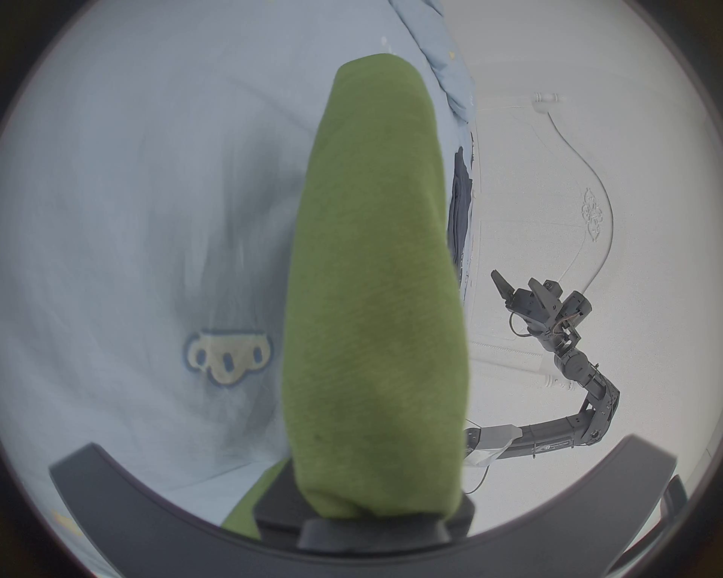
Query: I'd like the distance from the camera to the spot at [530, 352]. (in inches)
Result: 24.2 in
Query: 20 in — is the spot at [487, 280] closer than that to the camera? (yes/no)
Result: No
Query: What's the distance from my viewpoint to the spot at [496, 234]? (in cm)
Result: 71.7 cm
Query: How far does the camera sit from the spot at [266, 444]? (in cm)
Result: 11.5 cm
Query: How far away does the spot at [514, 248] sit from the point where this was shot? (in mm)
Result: 671 mm
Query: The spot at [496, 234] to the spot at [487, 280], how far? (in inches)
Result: 8.0 in
